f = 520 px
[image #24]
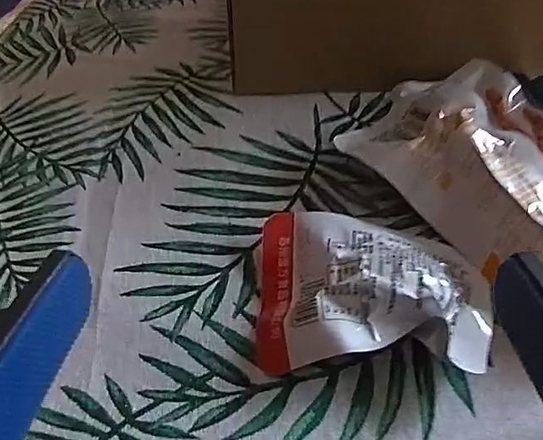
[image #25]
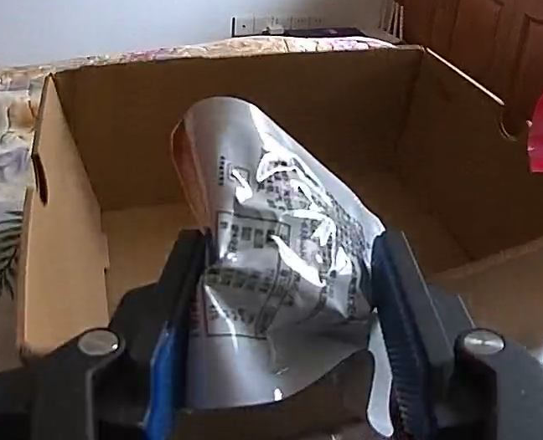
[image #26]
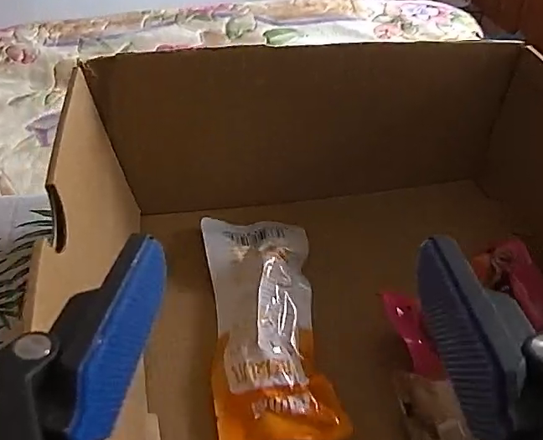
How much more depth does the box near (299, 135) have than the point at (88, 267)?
10.8 centimetres
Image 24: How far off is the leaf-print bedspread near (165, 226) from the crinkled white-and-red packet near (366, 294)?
8.9 centimetres
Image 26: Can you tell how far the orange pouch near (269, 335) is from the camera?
27.1 centimetres
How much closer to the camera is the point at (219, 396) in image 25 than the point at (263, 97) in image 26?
21.2 centimetres
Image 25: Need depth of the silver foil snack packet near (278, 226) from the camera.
11.1 centimetres
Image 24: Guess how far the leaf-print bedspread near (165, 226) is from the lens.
20.8 centimetres
